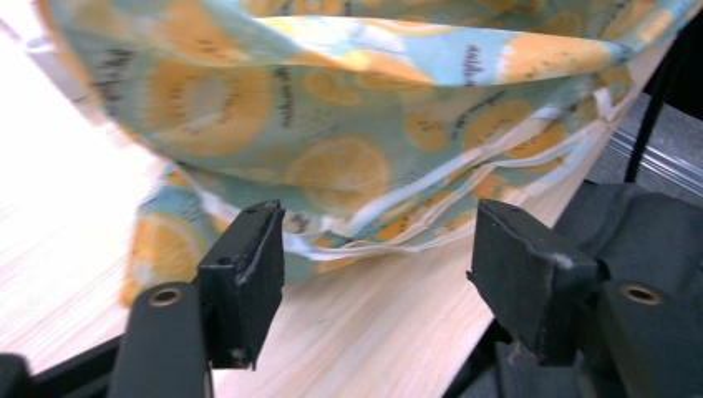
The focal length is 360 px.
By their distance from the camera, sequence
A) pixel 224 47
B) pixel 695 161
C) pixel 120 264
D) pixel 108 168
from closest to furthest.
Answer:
1. pixel 224 47
2. pixel 120 264
3. pixel 108 168
4. pixel 695 161

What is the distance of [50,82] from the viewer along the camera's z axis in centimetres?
23.1

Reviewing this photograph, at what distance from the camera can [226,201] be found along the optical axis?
157 millimetres

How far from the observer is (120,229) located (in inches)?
7.01

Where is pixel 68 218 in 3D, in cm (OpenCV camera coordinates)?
(-14.2, 1.0, 18.0)

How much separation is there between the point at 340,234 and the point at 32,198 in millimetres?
163

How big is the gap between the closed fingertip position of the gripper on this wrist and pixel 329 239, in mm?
63

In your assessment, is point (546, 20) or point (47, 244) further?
point (546, 20)

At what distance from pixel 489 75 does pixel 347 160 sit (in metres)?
0.074

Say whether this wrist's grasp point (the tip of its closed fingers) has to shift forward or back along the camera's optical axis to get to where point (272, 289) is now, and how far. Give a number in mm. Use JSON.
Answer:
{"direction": "back", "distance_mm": 25}

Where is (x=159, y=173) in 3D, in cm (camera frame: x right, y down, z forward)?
(-10.4, -1.4, 19.7)

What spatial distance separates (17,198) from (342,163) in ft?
0.563

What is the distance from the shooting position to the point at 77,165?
0.648 feet

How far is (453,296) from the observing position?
167 millimetres

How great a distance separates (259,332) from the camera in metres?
0.077

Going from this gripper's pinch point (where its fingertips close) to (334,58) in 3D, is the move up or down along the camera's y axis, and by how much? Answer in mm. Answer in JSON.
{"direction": "up", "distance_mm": 43}

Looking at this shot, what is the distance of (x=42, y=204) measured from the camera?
184 mm

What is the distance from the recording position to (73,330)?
0.500 feet

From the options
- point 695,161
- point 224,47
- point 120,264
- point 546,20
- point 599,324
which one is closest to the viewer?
point 599,324

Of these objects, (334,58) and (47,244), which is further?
(47,244)

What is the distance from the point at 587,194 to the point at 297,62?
26.2 cm

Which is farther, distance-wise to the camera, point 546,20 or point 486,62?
point 546,20

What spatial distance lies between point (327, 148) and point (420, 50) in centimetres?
6.4

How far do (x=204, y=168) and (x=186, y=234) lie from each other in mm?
30

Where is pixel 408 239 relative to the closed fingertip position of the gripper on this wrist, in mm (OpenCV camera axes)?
(18, 14, 65)

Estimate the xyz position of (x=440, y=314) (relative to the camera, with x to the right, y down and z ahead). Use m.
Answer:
(0.041, 0.053, 0.163)

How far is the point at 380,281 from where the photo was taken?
0.556ft
